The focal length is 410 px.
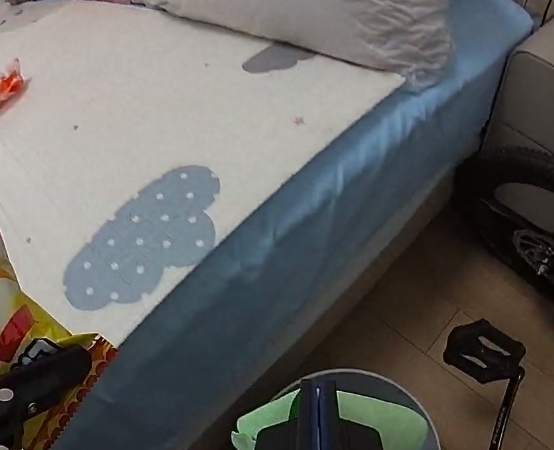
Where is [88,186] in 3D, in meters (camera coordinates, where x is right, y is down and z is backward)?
(-0.184, -0.043, -0.369)

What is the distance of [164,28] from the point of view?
0.572 meters

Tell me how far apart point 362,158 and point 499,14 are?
0.460m

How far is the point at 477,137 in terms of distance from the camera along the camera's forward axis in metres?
0.636

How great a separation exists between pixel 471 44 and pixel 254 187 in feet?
1.328

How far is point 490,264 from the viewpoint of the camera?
0.796 meters

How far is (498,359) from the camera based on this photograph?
0.395 m

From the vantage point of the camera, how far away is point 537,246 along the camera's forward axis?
577 millimetres

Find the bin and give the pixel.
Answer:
(430,441)

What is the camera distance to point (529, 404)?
60.6 centimetres

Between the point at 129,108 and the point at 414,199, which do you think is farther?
the point at 414,199

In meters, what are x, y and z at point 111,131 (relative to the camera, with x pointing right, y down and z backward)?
(-0.183, -0.108, -0.419)

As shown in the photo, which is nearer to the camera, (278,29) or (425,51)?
(425,51)

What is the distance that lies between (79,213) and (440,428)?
65.9cm

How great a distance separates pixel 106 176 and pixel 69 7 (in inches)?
28.30

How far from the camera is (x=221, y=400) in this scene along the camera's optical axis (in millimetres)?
418

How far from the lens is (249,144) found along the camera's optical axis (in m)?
0.366

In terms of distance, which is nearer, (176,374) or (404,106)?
(176,374)
